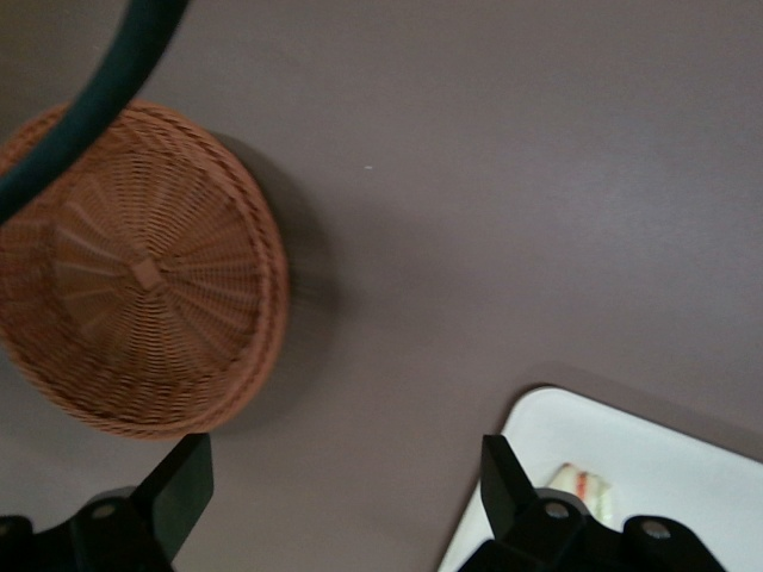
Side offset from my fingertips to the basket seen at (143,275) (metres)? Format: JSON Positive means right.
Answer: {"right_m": -0.208}
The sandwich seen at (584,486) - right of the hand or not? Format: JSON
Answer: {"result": true}
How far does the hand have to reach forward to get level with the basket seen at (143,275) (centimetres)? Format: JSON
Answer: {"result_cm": 26.9}
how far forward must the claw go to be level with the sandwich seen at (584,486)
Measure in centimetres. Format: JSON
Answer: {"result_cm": 21.8}
